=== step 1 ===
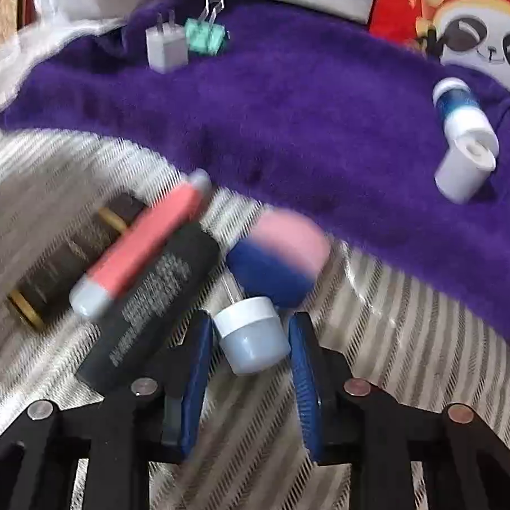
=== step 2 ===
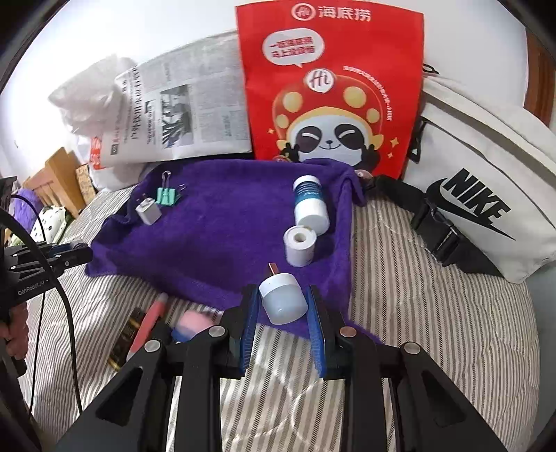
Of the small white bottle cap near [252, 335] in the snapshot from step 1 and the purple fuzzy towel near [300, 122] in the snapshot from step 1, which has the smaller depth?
The closer one is the small white bottle cap.
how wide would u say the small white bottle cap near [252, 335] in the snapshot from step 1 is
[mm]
That'd be about 22 mm.
